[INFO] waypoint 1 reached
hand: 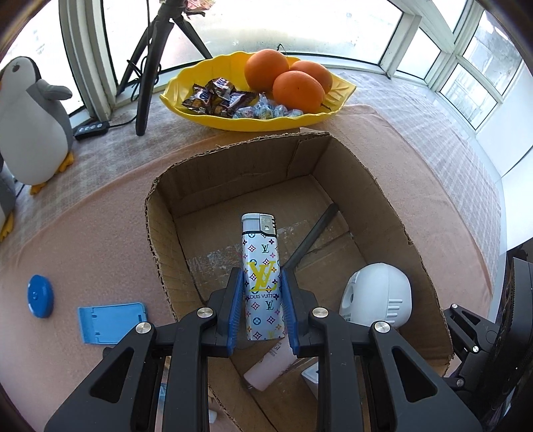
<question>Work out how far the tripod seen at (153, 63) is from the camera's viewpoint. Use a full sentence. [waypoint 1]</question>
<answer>The tripod seen at (153, 63) has a depth from the camera of 16.7 cm.</answer>
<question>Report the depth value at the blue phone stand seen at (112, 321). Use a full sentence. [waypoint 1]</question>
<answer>The camera depth at the blue phone stand seen at (112, 321) is 12.8 cm.</answer>
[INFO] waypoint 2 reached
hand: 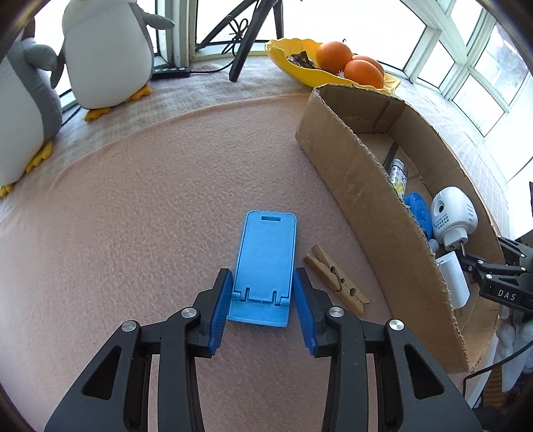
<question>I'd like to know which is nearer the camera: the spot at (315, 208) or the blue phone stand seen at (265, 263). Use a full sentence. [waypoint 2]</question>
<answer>Comparing the spot at (315, 208) with the blue phone stand seen at (265, 263), the nearer to the camera is the blue phone stand seen at (265, 263).</answer>
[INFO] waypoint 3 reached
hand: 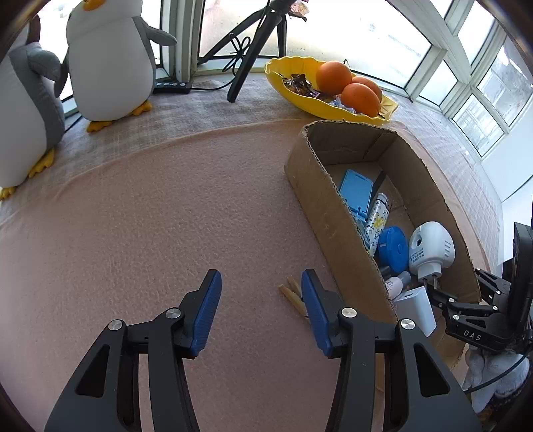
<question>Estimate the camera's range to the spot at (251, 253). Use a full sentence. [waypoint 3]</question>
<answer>The spot at (251, 253) lies at roughly 16.7 cm from the camera.</answer>
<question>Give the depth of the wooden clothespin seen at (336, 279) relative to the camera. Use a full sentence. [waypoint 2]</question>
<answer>The picture puts the wooden clothespin seen at (336, 279) at a depth of 12.6 cm.</answer>
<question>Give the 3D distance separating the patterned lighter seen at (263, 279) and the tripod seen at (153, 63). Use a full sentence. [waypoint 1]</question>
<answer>A straight line from the patterned lighter seen at (263, 279) to the tripod seen at (153, 63) would be 26.7 cm long.</answer>
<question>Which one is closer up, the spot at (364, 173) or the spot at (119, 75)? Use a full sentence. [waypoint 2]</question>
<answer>From the camera's viewpoint, the closer of the spot at (364, 173) and the spot at (119, 75) is the spot at (364, 173).</answer>
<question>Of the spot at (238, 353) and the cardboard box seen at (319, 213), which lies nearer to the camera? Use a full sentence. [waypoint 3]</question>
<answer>Depth-wise, of the spot at (238, 353) and the cardboard box seen at (319, 213), the nearer is the spot at (238, 353).</answer>
